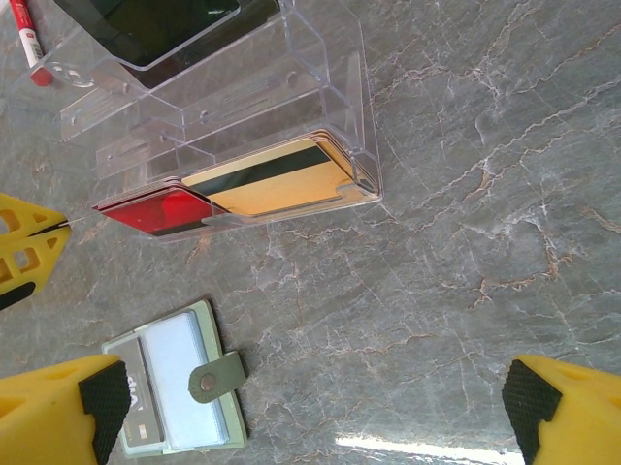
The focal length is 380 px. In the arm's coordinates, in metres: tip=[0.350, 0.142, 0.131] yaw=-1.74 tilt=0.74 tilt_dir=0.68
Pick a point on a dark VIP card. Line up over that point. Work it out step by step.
Dark VIP card: pixel (143, 425)
Where the gripper would land: (445, 300)
Offset right in the image ~ -0.244 m
Offset up in the image ~ -0.128 m
Image right, in the arm's axes = (cos(yaw), sin(yaw)) = (cos(-1.74), sin(-1.74)) = (-0.168, -0.986)
Image up, in the arm's axes = (-sin(yaw), cos(yaw)) = (0.986, -0.168)
Move = offset right * image right + offset up * image up = -0.244 * (-0.168, -0.986) + (-0.128) * (0.986, -0.168) = (-0.085, 0.262) m
New position = tip + move = (0.350, 0.142) + (-0.085, 0.262) = (0.265, 0.404) m
Distance to move = sqrt((-0.085)**2 + 0.262**2) = 0.275 m
Lined up already (within 0.02 m)? 0.275 >= 0.02, so no
